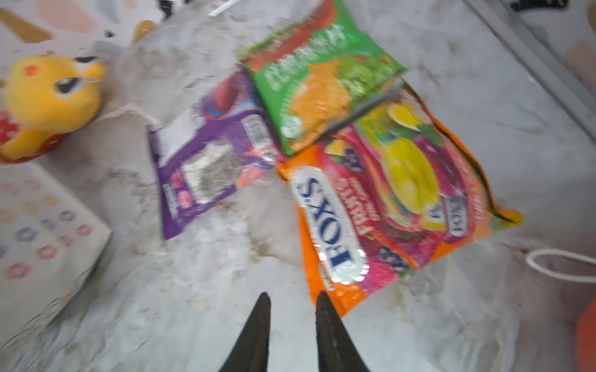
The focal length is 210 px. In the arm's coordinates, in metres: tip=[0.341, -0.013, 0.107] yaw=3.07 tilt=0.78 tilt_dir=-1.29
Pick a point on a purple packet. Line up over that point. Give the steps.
Purple packet: pixel (206, 161)
Spot straight below the gripper: (324, 275)
Error right in the picture ≈ -0.117 m
Error up in the picture ≈ 0.103 m
Picture right, in the arm's axes = (cos(yaw), sin(yaw)) = (cos(3.07), sin(3.07)) = (-0.997, 0.072)
Picture up, in the arm's axes = (-sin(yaw), cos(yaw)) = (-0.072, -0.997)
Move = error right * picture right + error up * picture up = -0.117 * (-0.997, 0.072) + 0.103 * (-0.072, -0.997) = (0.109, -0.111) m
New position = tip + move = (0.341, -0.013) + (0.109, -0.111) = (0.450, -0.124) m
Distance to move = sqrt(0.109^2 + (-0.111)^2) = 0.156 m
Already lined up (within 0.02 m)? 0.156 >= 0.02, so no
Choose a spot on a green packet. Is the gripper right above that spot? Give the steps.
Green packet: pixel (322, 74)
Spot straight below the gripper: (324, 275)
Error right in the picture ≈ 0.008 m
Error up in the picture ≈ 0.170 m
Picture right, in the arm's axes = (cos(yaw), sin(yaw)) = (cos(3.07), sin(3.07)) = (-0.997, 0.072)
Picture up, in the arm's axes = (-sin(yaw), cos(yaw)) = (-0.072, -0.997)
Move = error right * picture right + error up * picture up = 0.008 * (-0.997, 0.072) + 0.170 * (-0.072, -0.997) = (-0.020, -0.169) m
New position = tip + move = (0.341, -0.013) + (-0.020, -0.169) = (0.321, -0.182) m
Distance to move = sqrt((-0.020)^2 + (-0.169)^2) = 0.170 m
Lined up (within 0.02 m)? 0.170 >= 0.02, so no
